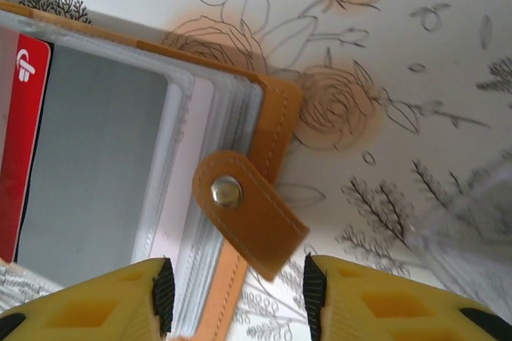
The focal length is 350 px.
What advance is still needed to bring the fingertips level with the card holder @ [245, 153]? Round it.
Answer: Roughly 3 cm ahead of the tips.
In the wrist cam view, is the card holder @ [245, 153] up or down from where the gripper points, and by how much? Round it.
Answer: 2 cm up relative to the gripper axis.
Is the gripper's aim off the metal snap stud by no more than 3 cm? Answer yes or no.
Answer: Yes
How far does the camera sit from the metal snap stud? Round it.
Answer: Close to 10 cm.
